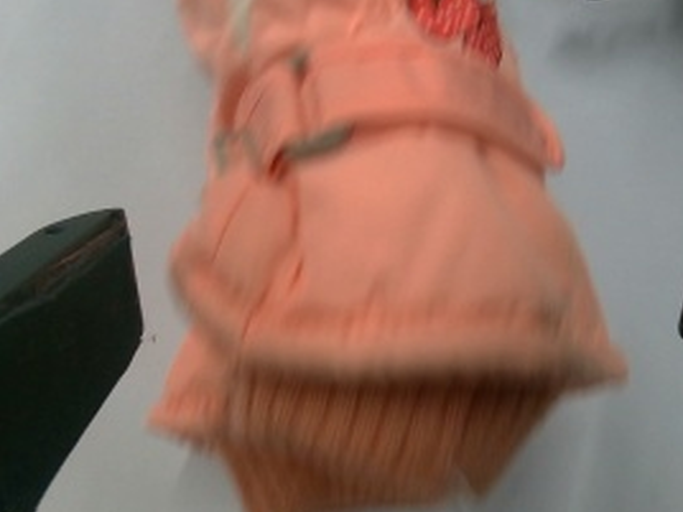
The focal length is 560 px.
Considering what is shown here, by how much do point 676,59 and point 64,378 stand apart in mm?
265

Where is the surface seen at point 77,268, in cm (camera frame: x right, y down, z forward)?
(-3.3, 0.2, 7.2)

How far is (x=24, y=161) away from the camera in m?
0.215

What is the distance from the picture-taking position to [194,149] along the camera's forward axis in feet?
0.711

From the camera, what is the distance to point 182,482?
0.581 ft

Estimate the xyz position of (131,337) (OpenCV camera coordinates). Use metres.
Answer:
(-0.031, 0.012, 0.084)

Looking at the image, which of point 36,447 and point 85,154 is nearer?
point 36,447

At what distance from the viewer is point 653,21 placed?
240 millimetres

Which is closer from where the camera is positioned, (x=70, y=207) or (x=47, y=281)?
(x=47, y=281)

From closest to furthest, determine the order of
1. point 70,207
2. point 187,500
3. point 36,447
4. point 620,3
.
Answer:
point 36,447
point 187,500
point 70,207
point 620,3

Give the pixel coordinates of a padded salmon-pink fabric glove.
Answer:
(383, 268)

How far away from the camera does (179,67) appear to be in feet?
0.754

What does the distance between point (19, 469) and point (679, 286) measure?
210 mm

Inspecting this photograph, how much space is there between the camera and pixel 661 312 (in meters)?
0.194

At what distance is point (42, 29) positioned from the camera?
23.6 cm

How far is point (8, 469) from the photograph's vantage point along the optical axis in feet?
0.202

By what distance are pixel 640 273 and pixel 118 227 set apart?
187mm

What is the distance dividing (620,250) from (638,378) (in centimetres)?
4.7
